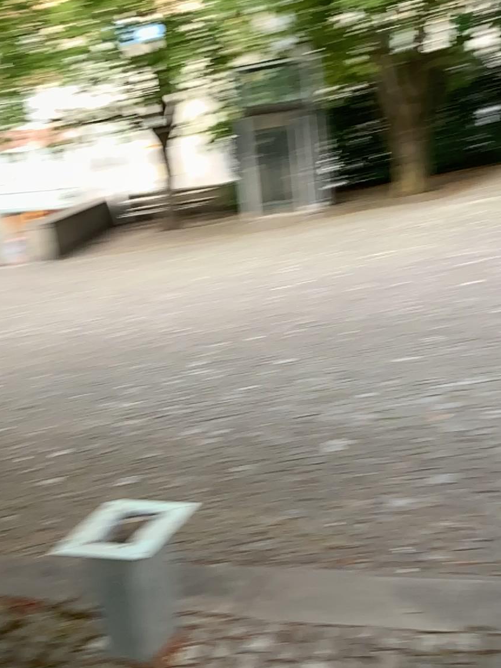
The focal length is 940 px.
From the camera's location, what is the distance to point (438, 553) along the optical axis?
3588mm

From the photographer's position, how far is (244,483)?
4769 mm

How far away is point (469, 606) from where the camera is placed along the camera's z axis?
2.92m

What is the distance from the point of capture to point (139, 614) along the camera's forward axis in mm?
2765

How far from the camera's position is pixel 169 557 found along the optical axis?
2.83m

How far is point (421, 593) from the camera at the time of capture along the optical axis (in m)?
3.07

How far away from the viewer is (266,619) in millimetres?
2997

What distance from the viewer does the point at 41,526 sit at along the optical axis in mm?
4734
